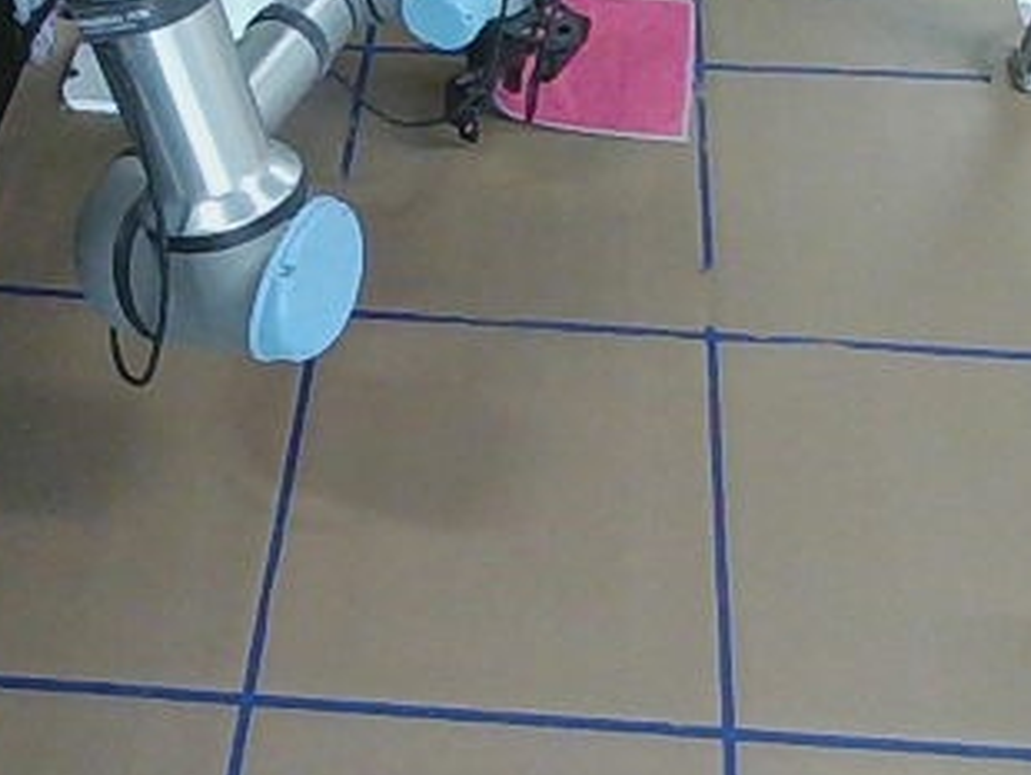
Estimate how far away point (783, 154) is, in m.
1.38
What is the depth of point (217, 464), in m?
1.15
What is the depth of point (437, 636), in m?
1.05
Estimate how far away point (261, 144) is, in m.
0.80
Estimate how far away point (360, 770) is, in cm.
98.6
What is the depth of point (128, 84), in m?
0.75
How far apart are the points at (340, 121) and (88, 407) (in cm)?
44.6
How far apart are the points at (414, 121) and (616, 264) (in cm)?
30.3
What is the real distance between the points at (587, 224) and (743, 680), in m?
0.52
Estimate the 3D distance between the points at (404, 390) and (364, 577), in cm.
19.9
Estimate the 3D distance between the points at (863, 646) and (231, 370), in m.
0.64
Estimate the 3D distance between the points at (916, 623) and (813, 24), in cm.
78.3
